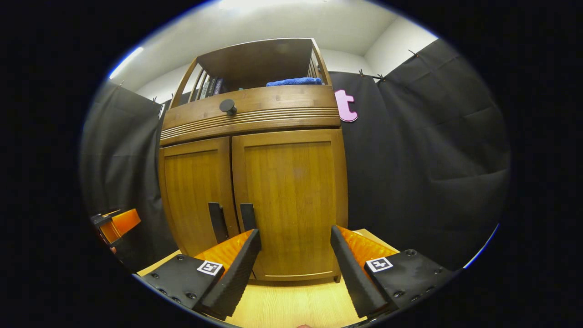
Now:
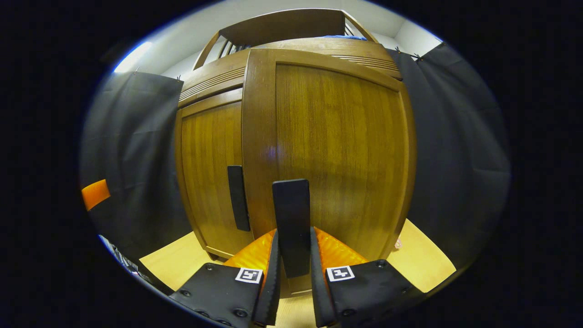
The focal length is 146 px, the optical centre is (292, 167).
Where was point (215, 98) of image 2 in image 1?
[193, 144]
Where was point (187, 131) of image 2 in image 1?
[170, 170]
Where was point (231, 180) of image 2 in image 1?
[211, 213]
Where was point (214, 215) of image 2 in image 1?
[198, 239]
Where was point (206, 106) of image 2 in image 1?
[186, 150]
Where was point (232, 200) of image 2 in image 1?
[214, 227]
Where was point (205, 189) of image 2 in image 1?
[189, 218]
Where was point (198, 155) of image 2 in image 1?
[181, 191]
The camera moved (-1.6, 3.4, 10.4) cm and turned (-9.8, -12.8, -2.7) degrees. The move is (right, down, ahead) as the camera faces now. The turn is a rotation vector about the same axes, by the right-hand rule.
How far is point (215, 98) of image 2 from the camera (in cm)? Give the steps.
In image 1: (193, 144)
Lens distortion: too large to triangulate
Estimated depth ≈ 26.3 cm
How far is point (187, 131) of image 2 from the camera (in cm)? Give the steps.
In image 1: (170, 170)
Lens distortion: too large to triangulate
Estimated depth ≈ 29.5 cm
